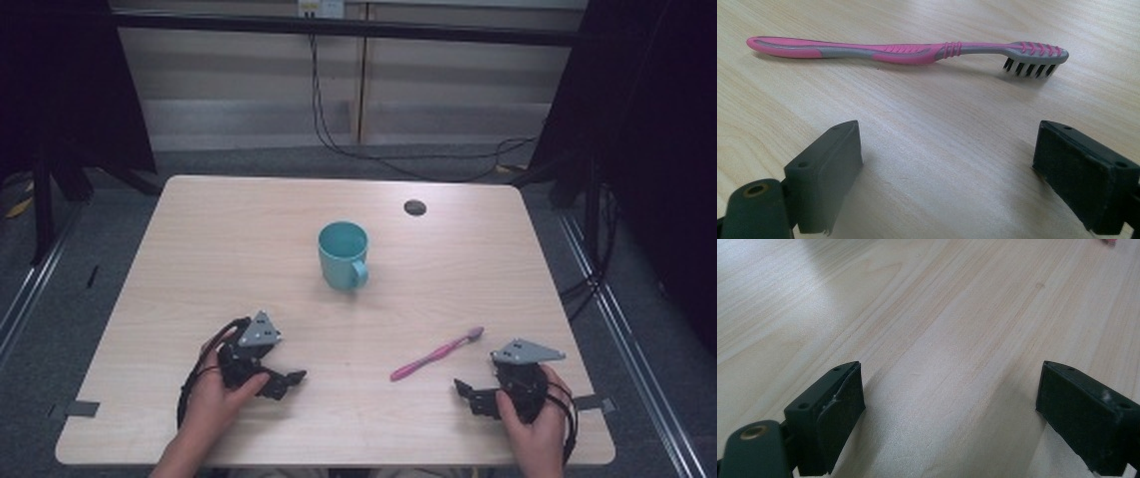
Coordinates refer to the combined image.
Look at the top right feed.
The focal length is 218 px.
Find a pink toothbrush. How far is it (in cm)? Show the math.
Location: (907, 51)
Opposite edges: (754, 37), (1065, 62)
Size in the image = √((1065 - 754)² + (62 - 37)²) = 312 px
Physical size ≈ 18.4 cm
Depth = focal length × physical size / size in the image = 218 × 18.4 / 312 = 12.9 cm
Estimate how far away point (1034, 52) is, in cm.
11.3
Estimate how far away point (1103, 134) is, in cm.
10.9
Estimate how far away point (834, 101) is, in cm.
11.8
